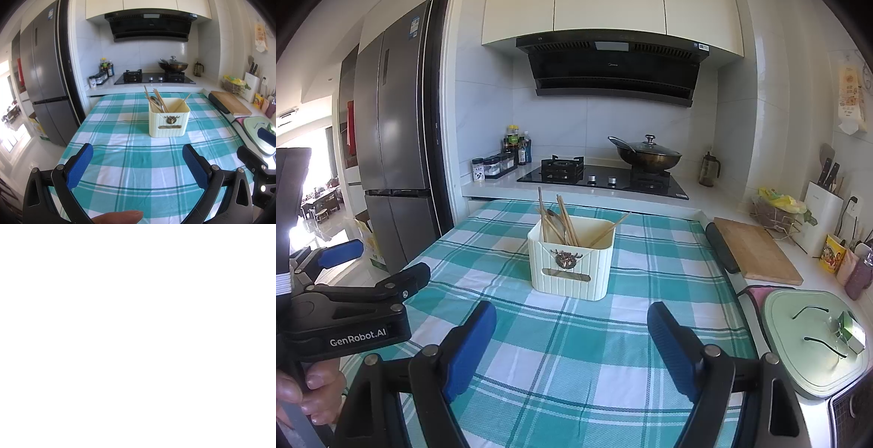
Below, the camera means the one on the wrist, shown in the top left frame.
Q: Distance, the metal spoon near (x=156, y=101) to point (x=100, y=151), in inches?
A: About 12.5 in.
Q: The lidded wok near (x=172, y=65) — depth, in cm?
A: 86.0 cm.
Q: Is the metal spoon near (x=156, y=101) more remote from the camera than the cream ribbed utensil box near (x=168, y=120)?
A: yes
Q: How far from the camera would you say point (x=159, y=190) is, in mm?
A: Close to 252 mm.
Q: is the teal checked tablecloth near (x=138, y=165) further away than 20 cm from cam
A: yes
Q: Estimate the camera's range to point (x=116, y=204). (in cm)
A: Its depth is about 21.8 cm.
